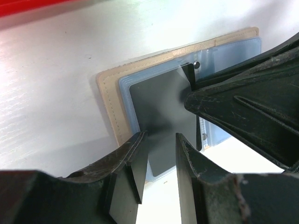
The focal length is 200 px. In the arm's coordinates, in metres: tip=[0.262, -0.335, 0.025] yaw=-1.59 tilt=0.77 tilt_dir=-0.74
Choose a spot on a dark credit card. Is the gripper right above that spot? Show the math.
Dark credit card: at (162, 105)
Going straight down, the gripper lands at: (152, 131)
Offset right in the picture ≈ 0.009 m
Offset up in the picture ≈ 0.020 m
Picture right, in the arm's axes = (cos(yaw), sin(yaw)) = (cos(-1.59), sin(-1.59)) = (-0.019, -1.000)
Picture up, in the arm's axes = (-sin(yaw), cos(yaw)) = (1.000, -0.019)
Move = offset right · picture right + offset up · picture up = 0.009 · (-0.019, -1.000) + 0.020 · (1.000, -0.019) = (0.020, -0.009) m
Goal = tip + move = (0.262, -0.335) + (0.020, -0.009) = (0.282, -0.344) m
Distance to move = √(0.020² + (-0.009)²) = 0.022 m
Lined up (within 0.02 m)? 0.022 ≥ 0.02, so no
